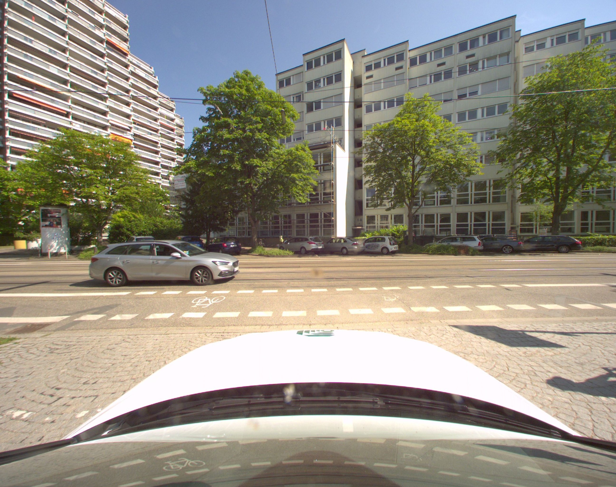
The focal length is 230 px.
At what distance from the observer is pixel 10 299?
20.1ft

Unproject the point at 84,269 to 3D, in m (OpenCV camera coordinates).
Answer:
(-7.33, 0.87, 7.41)

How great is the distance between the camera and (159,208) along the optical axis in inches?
1824

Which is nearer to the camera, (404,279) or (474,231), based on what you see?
(404,279)

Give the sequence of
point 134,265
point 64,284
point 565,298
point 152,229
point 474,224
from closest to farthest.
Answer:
point 565,298 < point 134,265 < point 64,284 < point 152,229 < point 474,224

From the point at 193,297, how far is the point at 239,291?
3.93 ft

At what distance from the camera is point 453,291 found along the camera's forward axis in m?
6.28

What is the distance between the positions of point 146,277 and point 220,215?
1659 centimetres

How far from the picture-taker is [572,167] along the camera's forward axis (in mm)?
18438

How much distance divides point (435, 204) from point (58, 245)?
3841 centimetres

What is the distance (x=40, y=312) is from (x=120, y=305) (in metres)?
1.47

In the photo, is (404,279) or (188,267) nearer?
(188,267)

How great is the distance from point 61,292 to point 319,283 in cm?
768

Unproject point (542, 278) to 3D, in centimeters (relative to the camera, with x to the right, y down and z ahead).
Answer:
(770, 121, 771)

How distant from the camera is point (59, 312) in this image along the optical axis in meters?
5.16

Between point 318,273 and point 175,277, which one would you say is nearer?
point 175,277

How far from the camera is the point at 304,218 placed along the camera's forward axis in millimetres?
31032

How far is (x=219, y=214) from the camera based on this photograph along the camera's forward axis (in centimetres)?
2267

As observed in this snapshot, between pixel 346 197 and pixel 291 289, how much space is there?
24.6 m

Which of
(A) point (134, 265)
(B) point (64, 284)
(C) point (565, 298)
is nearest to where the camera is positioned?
(C) point (565, 298)

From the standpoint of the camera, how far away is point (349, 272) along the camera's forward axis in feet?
30.9

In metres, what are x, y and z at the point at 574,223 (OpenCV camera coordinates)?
(31.04, -2.17, 27.25)

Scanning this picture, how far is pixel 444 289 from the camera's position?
6519 millimetres
